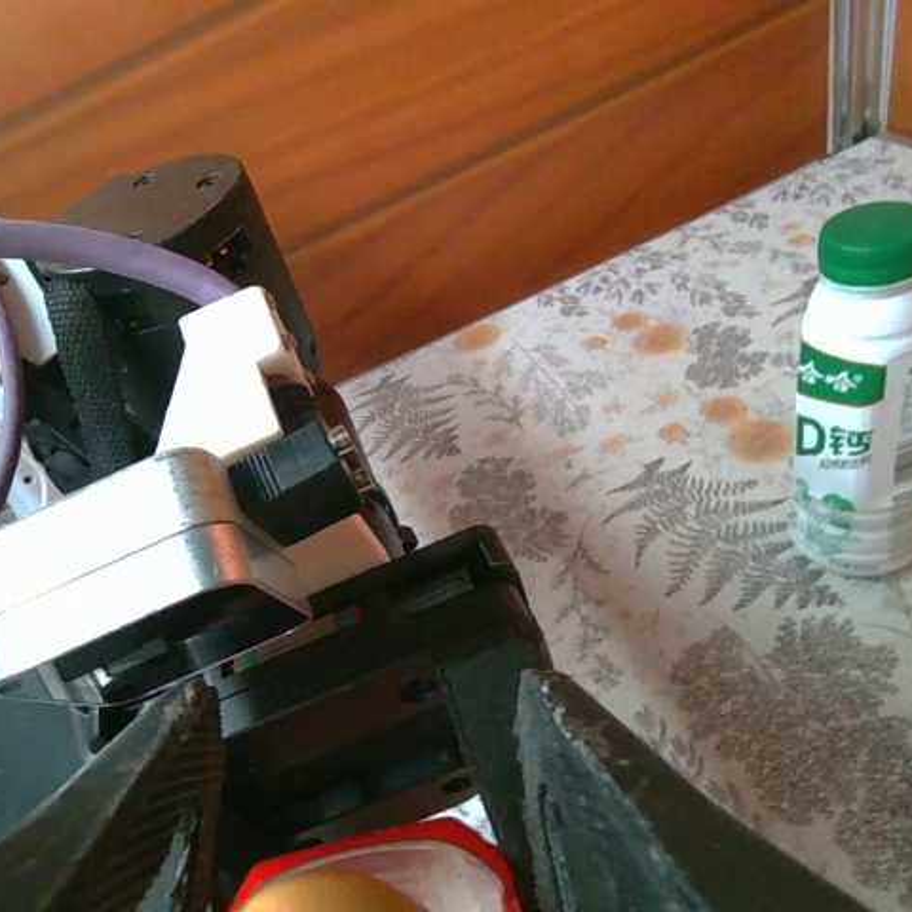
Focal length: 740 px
Q: Robot, is the white bottle seen at 873,352 under 6 inches from your finger tips?
A) No B) Yes
A: A)
Q: Camera-to-green cap range?
A) 12 inches B) 25 inches
A: A)
Q: Looking at the image, is the green cap situated on the gripper's left or right?
A) right B) left
A: A)
